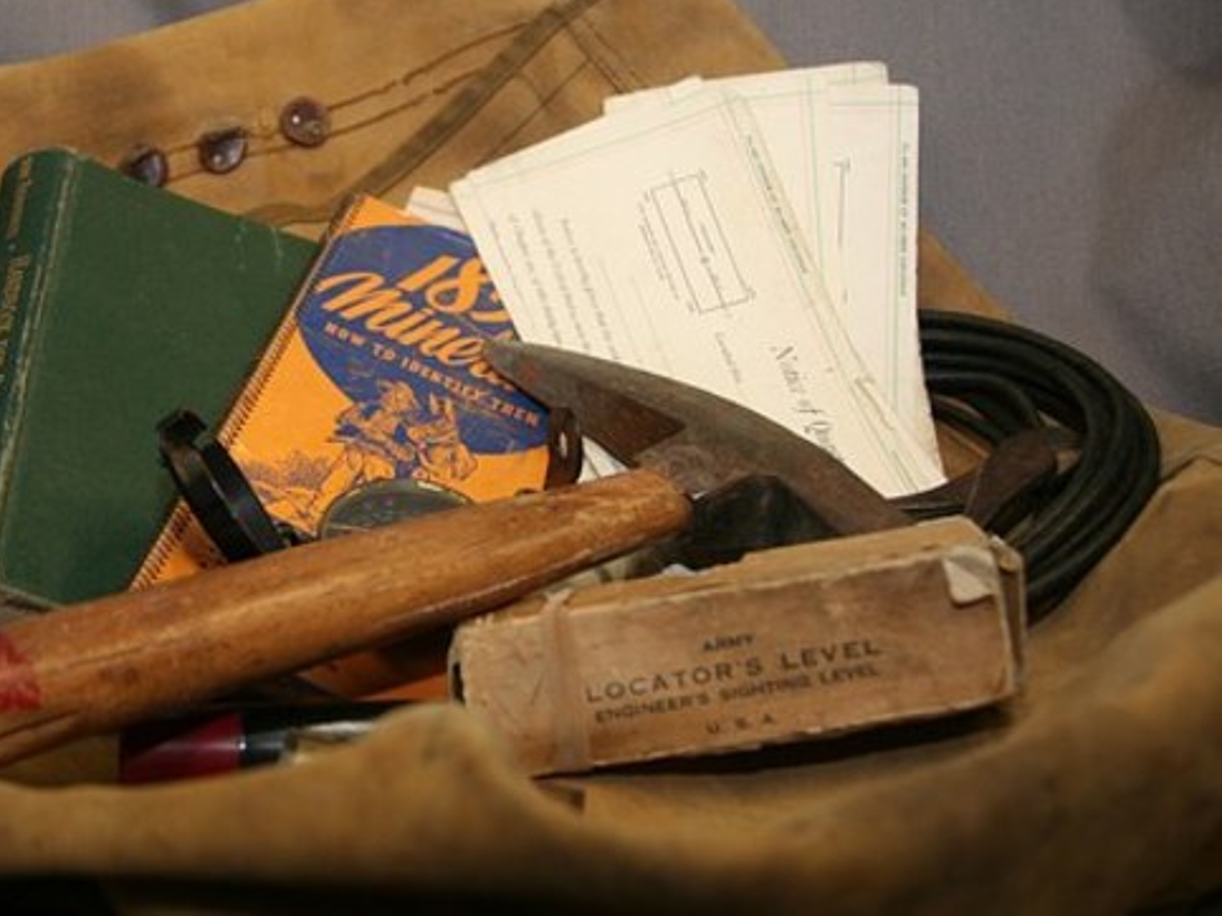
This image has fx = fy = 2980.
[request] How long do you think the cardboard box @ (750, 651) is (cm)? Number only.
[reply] 16.1
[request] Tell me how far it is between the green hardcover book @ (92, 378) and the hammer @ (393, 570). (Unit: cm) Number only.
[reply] 16.0
